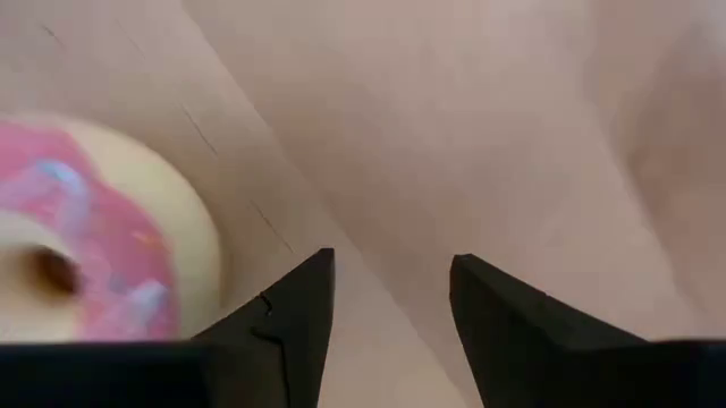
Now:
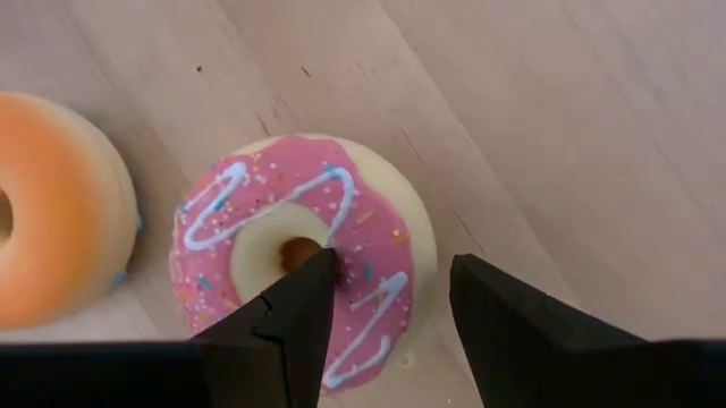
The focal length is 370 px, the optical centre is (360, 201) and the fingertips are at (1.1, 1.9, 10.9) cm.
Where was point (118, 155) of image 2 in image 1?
out of view
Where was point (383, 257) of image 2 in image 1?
[125, 265]
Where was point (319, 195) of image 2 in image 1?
[29, 195]
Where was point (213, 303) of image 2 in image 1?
out of view
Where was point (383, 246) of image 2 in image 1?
[126, 252]
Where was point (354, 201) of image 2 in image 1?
[81, 201]
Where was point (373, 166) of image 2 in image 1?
[112, 157]
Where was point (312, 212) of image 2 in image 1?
[24, 215]
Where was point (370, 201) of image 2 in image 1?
[104, 200]
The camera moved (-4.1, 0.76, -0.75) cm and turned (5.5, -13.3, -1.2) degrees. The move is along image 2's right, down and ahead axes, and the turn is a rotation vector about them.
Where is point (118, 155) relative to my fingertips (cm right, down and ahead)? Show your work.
Match in image 1: out of view, so can't triangulate
Estimated depth ~ 13.4 cm
Right of the camera = (x - centre x) * depth / focal length = (118 - 360) * 13.4 / 370 = -8.8 cm
Down from the camera = (y - centre y) * depth / focal length = (155 - 201) * 13.4 / 370 = -1.7 cm
Offset = (right, down, depth) - fingertips = (-8.8, -1.7, 13.4) - (1.1, 1.9, 10.9) = (-9.9, -3.6, 2.5) cm
Between the fingers? no
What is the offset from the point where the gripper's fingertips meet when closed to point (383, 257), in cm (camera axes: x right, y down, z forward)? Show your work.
Match in image 1: (125, 265)
Lens distortion: small
Without the rotation = (125, 265) rotated by (-5.5, 13.3, 1.2) degrees = (227, 290)
Shift in x = 227 - 383 = -156 px
Pixels from centre = 227 - 360 = -133 px
Depth = (focal length * move right - pixels from centre * move ahead) / shift = (370 * (-4.1) - (-133) * (-0.75)) / (-156) = (-1517 - 99.75) / (-156) = -1616.75 / (-156) = 10.4 cm
Right of the camera = (x - centre x) * depth / focal length = (383 - 360) * 10.4 / 370 = 0.6 cm
Down from the camera = (y - centre y) * depth / focal length = (257 - 201) * 10.4 / 370 = 1.6 cm
Offset = (right, down, depth) - fingertips = (0.6, 1.6, 10.4) - (1.1, 1.9, 10.9) = (-0.5, -0.3, -0.5) cm
Between the fingers? yes
